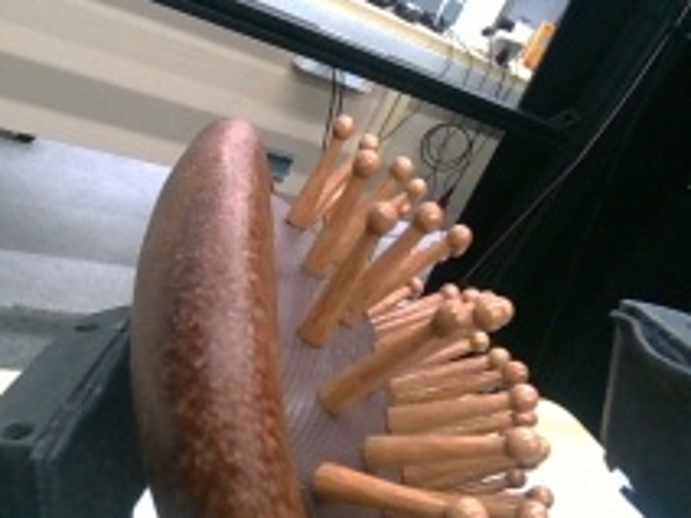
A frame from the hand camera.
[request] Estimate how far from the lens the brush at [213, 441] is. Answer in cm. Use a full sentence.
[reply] The z-distance from the camera to the brush at [213, 441] is 5 cm.
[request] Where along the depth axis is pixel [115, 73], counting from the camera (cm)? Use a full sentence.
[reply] Pixel [115, 73] sits 123 cm from the camera.
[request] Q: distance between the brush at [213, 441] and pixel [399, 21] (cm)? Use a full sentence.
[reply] distance from the brush at [213, 441] to pixel [399, 21] is roughly 143 cm
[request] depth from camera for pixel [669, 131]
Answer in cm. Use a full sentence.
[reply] Pixel [669, 131] lies at roughly 135 cm from the camera.
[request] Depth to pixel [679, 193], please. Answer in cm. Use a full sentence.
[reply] Pixel [679, 193] is at a depth of 140 cm.
